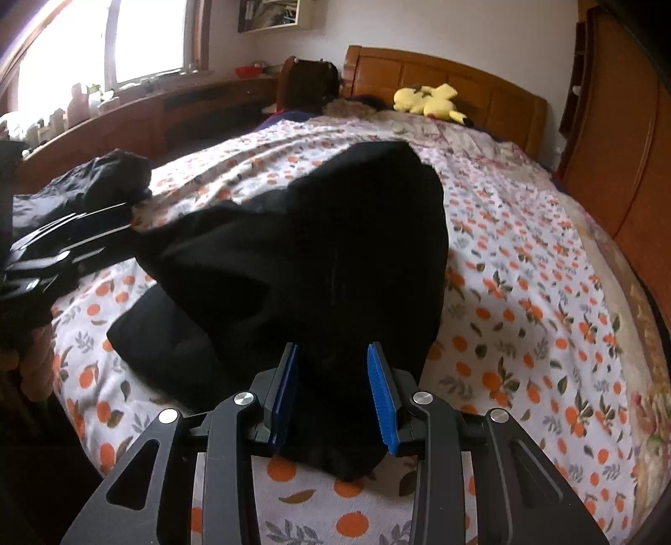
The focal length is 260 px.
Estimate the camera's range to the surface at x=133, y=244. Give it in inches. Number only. 4.4
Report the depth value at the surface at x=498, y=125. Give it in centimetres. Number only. 122.9
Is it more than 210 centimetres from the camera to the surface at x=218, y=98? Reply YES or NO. NO.
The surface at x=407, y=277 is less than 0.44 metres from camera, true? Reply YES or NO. YES.
